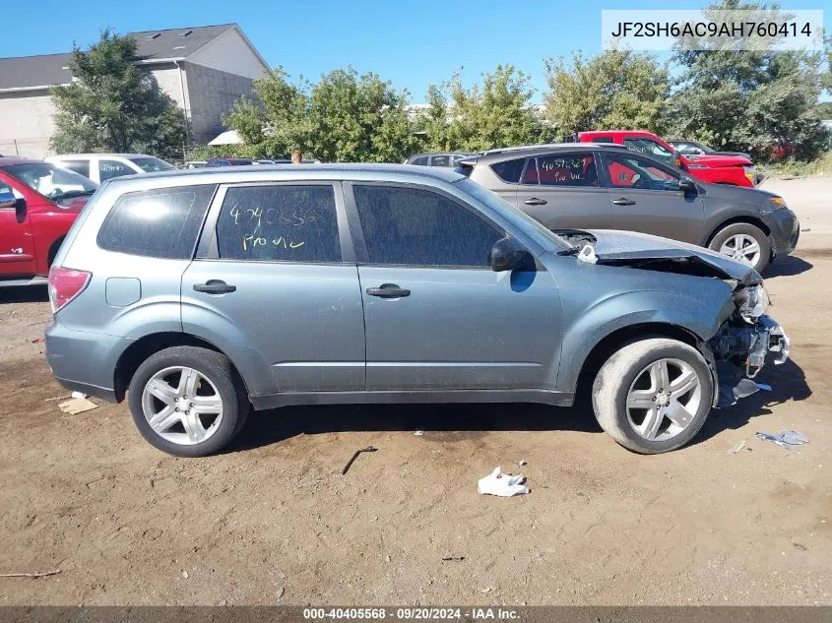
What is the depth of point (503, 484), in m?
3.779
